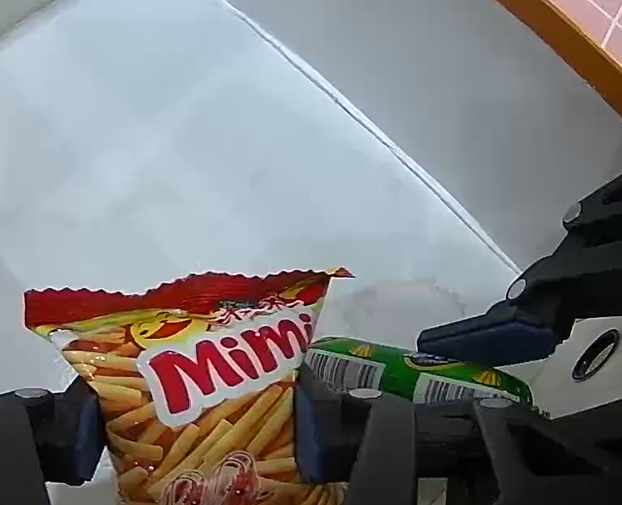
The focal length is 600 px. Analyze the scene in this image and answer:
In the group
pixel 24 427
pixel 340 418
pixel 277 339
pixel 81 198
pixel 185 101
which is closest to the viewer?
pixel 24 427

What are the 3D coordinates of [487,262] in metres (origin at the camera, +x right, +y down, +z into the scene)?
(0.077, 0.005, 0.253)

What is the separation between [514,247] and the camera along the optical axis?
0.812 feet

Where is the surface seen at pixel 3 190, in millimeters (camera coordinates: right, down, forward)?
(-126, -25, 224)

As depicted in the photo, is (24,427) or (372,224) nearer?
(24,427)

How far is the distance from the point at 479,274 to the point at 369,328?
56mm

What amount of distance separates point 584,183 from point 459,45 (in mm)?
64

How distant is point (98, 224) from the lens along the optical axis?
22.7 centimetres

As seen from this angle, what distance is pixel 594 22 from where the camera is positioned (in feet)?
1.089

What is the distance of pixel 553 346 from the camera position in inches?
5.87

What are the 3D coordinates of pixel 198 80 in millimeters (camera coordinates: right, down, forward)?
(-49, -77, 259)

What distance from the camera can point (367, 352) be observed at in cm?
18.3

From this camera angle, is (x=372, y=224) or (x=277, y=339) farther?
(x=372, y=224)

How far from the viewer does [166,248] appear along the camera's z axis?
0.753 feet

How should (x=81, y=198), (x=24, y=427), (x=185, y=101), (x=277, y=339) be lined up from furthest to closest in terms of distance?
(x=185, y=101) > (x=81, y=198) > (x=277, y=339) > (x=24, y=427)

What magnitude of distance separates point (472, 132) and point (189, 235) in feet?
0.387

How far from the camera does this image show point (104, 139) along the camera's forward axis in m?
0.240

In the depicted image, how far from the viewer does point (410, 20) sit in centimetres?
20.6

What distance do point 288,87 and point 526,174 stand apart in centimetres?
11.4

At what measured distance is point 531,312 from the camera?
0.493ft

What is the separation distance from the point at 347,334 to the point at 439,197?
0.075 m
